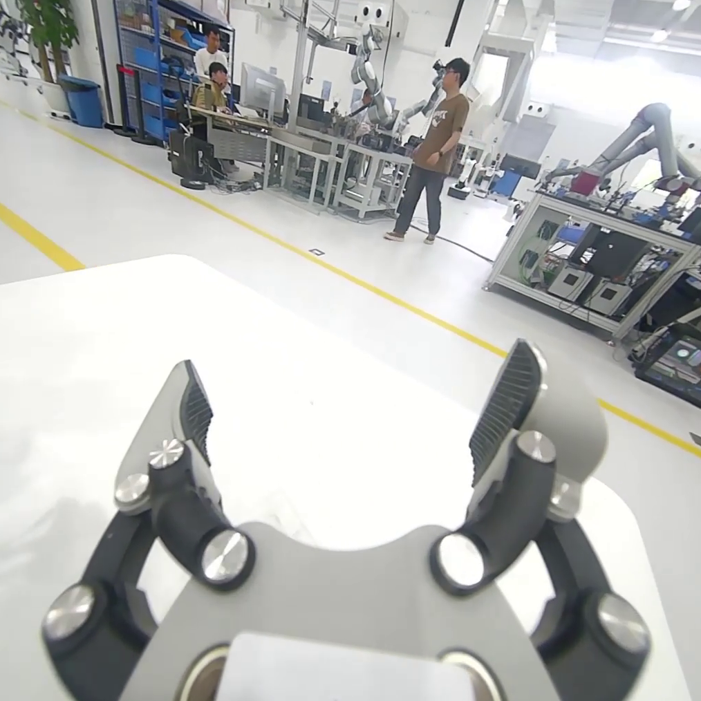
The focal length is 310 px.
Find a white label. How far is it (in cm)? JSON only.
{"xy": [277, 681], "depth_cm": 4.4}
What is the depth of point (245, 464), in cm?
36.6
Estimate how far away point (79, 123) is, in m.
3.95
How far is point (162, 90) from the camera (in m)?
3.79
